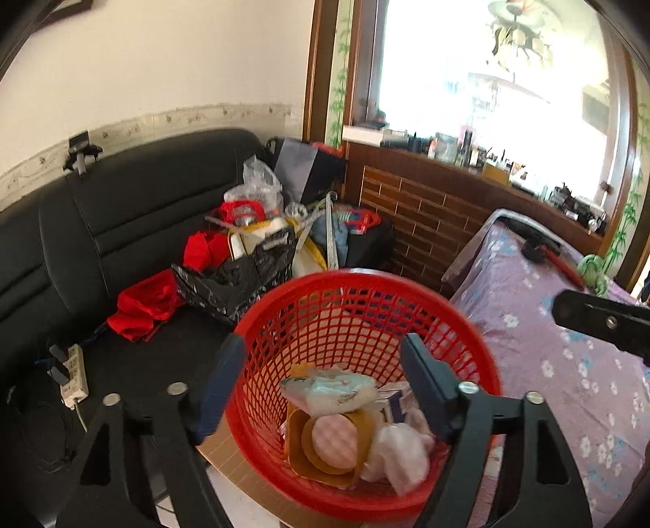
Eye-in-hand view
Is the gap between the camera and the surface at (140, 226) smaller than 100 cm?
Yes
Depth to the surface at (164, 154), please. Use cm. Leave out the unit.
71.8
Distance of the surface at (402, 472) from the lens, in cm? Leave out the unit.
11.2
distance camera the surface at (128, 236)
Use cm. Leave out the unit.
63.3
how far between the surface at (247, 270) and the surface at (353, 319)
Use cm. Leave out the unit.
41.3
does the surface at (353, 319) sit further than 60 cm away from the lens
No
